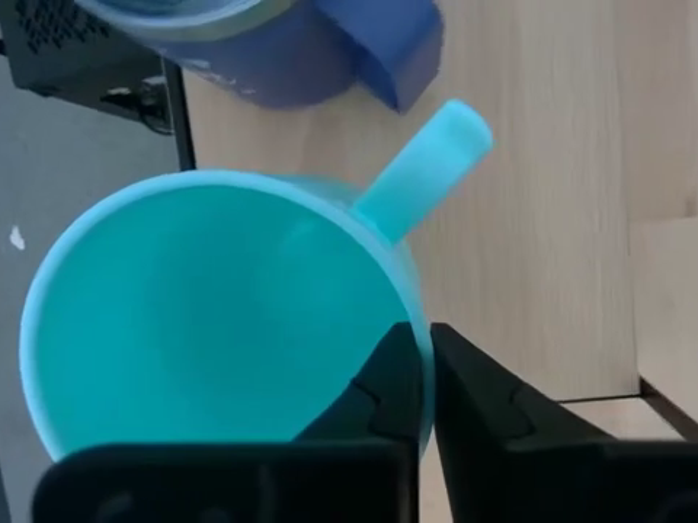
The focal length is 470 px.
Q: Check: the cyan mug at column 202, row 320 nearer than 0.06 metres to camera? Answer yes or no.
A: no
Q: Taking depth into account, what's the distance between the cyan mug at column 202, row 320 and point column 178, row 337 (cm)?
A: Approximately 0.9 centimetres.
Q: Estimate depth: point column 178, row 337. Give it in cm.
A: About 13.4 centimetres from the camera.
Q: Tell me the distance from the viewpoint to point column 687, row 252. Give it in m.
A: The depth is 0.234 metres.
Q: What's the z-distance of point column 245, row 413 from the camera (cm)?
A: About 13.6 centimetres.
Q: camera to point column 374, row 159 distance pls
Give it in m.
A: 0.209 metres, roughly.
